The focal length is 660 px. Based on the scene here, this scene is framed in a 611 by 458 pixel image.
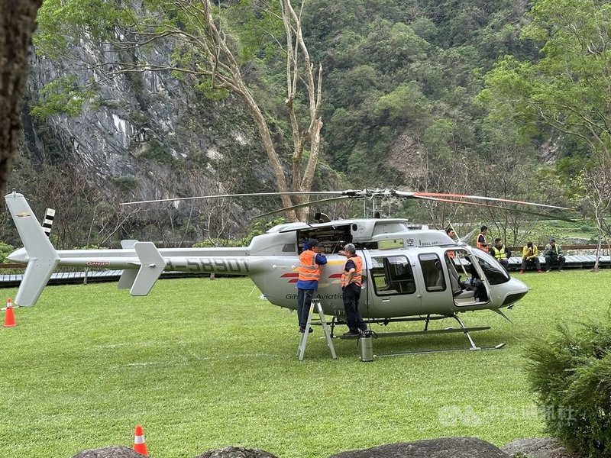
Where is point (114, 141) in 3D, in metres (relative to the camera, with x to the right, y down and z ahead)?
(-10.39, -4.77, 35.84)

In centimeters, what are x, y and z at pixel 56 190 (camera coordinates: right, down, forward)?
(-977, -152, 2583)

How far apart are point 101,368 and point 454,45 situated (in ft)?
166

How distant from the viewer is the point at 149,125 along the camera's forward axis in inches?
1468

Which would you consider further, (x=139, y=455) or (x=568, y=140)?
(x=568, y=140)

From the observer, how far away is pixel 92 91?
792 inches

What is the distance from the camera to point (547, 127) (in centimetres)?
3447

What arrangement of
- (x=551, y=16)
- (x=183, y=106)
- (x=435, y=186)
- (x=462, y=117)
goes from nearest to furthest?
(x=551, y=16) < (x=435, y=186) < (x=183, y=106) < (x=462, y=117)

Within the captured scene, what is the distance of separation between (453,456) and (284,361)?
535cm

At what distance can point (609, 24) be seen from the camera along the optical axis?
2320cm

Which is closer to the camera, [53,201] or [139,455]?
[139,455]

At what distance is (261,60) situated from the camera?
4509cm

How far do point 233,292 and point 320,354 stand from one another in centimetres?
801

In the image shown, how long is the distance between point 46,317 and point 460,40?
47.5 metres

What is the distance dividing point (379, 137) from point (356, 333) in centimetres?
3951

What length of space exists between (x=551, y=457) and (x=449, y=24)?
55461 millimetres

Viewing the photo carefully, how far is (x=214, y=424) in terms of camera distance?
587 centimetres

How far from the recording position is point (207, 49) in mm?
18891

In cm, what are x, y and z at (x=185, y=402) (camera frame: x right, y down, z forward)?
(-123, 178, 673)

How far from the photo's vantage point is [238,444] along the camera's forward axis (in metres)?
5.28

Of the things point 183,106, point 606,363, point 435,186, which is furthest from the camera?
point 183,106

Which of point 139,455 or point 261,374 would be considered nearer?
point 139,455

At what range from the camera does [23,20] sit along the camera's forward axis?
139cm
